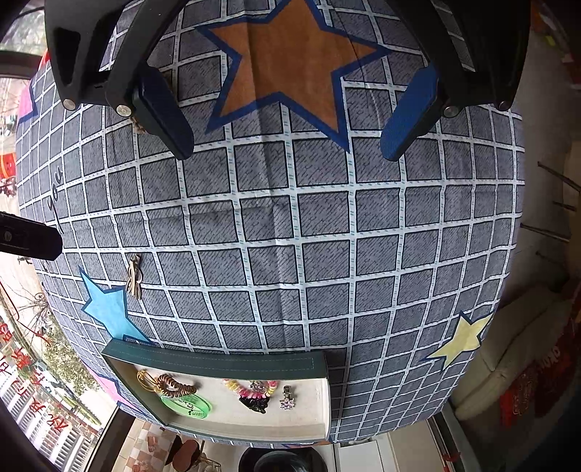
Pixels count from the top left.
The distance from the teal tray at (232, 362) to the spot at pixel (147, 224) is 6.1 inches.
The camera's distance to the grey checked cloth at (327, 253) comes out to 6.8 inches.
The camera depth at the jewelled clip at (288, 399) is 8.4 inches.
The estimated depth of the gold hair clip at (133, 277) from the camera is 7.0 inches.
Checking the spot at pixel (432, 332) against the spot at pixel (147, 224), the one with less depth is the spot at pixel (147, 224).
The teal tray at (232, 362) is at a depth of 7.5 inches.
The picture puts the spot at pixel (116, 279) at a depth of 7.3 inches.
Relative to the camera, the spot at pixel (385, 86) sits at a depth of 5.4 inches.
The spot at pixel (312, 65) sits 5.3 inches from the camera.
